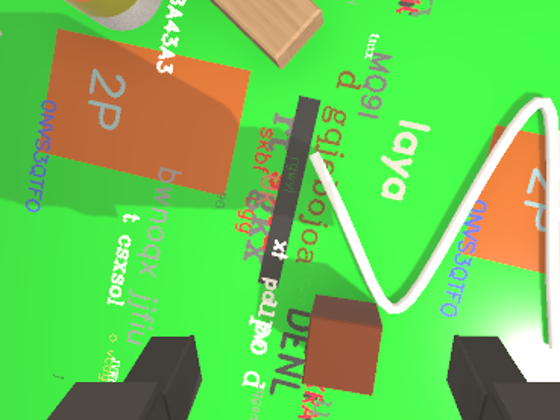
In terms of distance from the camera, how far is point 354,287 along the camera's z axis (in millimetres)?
184

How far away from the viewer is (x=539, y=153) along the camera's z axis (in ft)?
0.53

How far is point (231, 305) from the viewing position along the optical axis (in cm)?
19.8

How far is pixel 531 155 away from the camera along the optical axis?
0.16 m

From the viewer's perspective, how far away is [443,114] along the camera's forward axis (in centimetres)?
17.0

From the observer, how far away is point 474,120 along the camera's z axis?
0.17 metres

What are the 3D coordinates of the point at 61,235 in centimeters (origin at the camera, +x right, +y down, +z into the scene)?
(-12.0, 1.5, 21.3)

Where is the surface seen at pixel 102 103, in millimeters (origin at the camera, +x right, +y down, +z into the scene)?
(-94, -57, 203)

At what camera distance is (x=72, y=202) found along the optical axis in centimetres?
21.1

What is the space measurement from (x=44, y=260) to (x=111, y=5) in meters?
0.14

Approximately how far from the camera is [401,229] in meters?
0.18

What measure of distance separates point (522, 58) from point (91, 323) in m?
0.27

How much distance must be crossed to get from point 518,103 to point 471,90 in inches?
0.94
